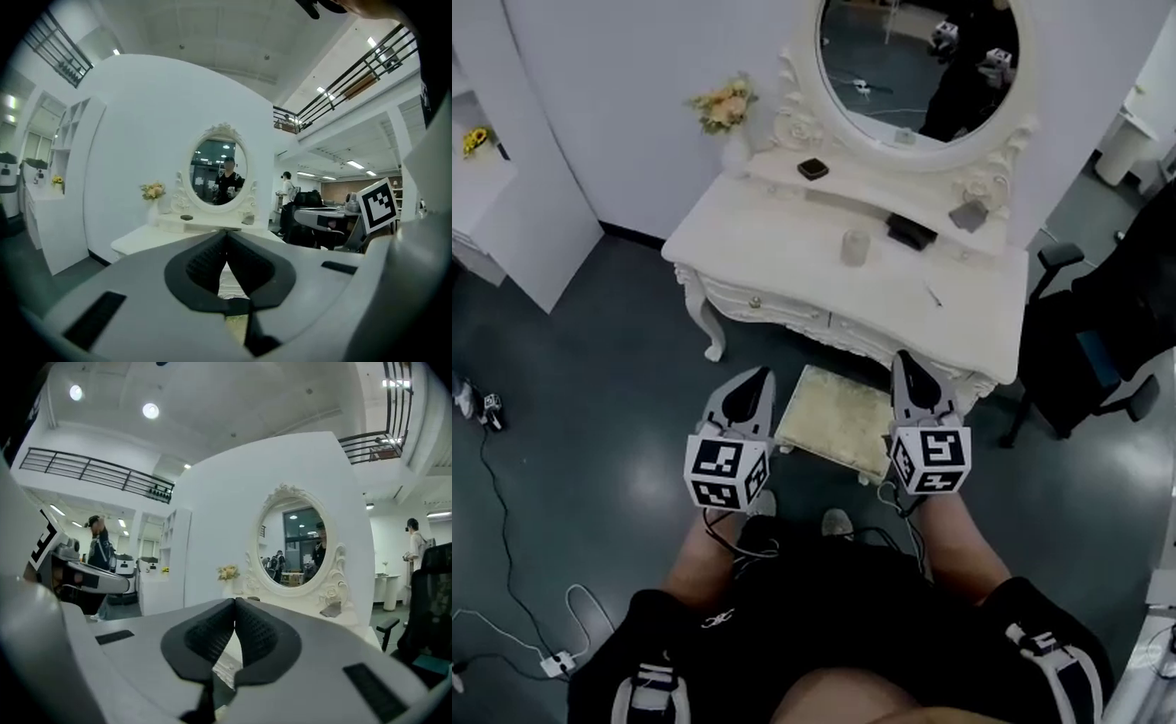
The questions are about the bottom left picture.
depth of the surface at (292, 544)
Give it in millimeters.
668 mm
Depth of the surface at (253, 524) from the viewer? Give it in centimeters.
86.6 cm
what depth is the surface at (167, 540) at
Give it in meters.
2.013 m
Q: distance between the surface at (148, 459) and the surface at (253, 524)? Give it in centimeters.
520.5 cm
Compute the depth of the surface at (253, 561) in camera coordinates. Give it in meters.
0.820 m
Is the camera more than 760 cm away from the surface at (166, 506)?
No
